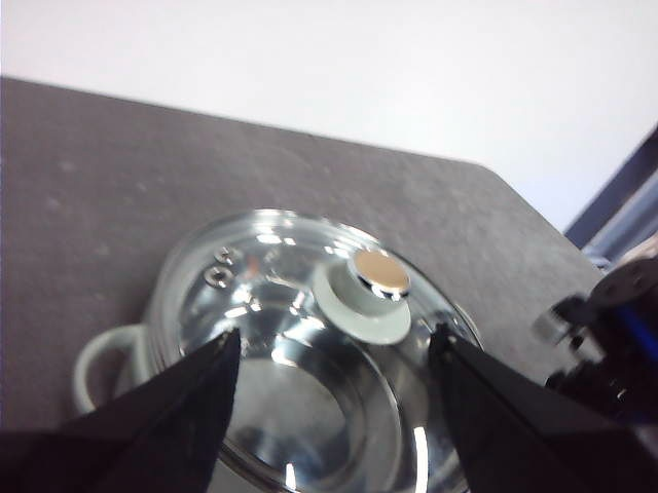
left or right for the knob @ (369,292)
right
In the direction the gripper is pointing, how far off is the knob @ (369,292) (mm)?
133mm
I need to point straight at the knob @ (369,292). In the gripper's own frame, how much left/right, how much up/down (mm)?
right 19mm, then down 49mm
